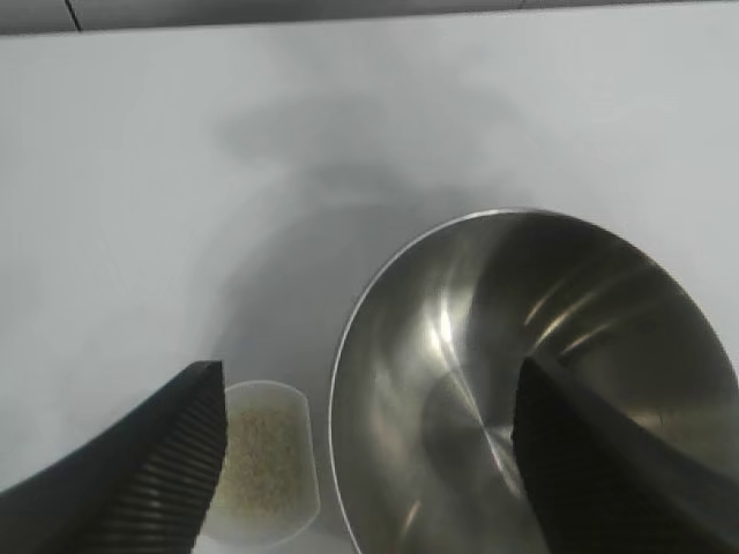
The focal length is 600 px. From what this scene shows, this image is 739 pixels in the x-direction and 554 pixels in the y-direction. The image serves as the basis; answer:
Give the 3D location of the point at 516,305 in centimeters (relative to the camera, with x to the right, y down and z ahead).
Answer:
(8.4, 2.7, 35.9)

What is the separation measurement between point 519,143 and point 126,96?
26.9 cm

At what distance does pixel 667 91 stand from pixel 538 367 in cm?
44.0

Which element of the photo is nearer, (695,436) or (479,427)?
(695,436)

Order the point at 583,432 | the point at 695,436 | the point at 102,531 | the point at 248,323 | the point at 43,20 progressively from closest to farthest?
1. the point at 102,531
2. the point at 583,432
3. the point at 695,436
4. the point at 248,323
5. the point at 43,20

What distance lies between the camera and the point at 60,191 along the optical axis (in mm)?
362

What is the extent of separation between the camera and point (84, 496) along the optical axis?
72mm

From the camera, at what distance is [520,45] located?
45.9 cm

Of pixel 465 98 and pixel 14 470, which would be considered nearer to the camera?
pixel 14 470

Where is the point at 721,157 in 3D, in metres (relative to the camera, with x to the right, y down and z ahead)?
(0.266, -0.080, 0.465)

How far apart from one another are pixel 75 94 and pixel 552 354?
0.339m

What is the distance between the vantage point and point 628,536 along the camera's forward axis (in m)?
0.076

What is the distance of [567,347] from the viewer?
1.159 ft

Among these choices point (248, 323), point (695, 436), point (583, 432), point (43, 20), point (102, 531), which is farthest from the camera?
point (43, 20)

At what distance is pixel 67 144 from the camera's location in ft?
1.216

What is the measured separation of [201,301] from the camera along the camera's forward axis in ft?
1.173

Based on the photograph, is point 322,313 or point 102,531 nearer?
point 102,531

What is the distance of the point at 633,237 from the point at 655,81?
0.138 metres

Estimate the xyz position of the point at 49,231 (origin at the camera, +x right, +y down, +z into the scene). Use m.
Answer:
(-0.193, -0.017, 0.353)

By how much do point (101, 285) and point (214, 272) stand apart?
2.51 inches

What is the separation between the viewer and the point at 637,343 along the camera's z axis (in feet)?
1.068

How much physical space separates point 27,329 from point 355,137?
0.755ft

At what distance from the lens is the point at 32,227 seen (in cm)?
35.2
